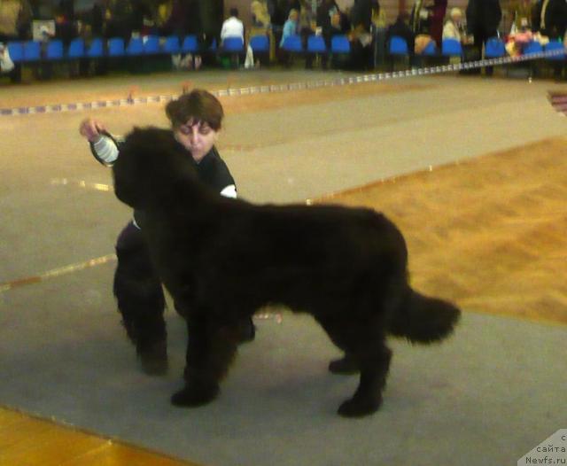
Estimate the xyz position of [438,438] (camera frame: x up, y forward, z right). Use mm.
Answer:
(-693, 2941, 523)

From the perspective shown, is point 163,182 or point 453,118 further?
point 453,118

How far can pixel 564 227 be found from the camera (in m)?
5.81

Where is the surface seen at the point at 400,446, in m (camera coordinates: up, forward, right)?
(-0.71, 2.88, 0.39)

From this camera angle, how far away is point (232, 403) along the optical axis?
325cm

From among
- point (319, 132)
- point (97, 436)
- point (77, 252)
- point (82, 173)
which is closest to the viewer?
point (97, 436)

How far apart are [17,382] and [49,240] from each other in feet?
7.15

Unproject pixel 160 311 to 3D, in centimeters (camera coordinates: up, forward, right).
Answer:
(-33, 369, -52)

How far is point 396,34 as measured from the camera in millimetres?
18656

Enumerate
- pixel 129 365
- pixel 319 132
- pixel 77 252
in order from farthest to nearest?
pixel 319 132, pixel 77 252, pixel 129 365

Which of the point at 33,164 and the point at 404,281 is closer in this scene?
the point at 404,281

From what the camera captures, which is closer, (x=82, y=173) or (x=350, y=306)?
(x=350, y=306)

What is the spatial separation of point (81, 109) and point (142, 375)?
943 cm

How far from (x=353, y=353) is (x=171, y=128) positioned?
1.22 m

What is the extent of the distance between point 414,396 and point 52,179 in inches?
195

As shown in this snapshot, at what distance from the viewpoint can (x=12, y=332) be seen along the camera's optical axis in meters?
3.99

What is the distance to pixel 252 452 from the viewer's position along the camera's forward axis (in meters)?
2.85

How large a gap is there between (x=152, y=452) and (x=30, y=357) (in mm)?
1084

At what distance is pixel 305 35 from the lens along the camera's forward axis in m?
20.2

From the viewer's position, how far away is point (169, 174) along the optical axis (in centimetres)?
316

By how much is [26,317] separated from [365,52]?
15.6 metres

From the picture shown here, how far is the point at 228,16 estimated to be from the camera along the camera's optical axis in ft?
77.6

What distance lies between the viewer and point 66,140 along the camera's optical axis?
9672 millimetres
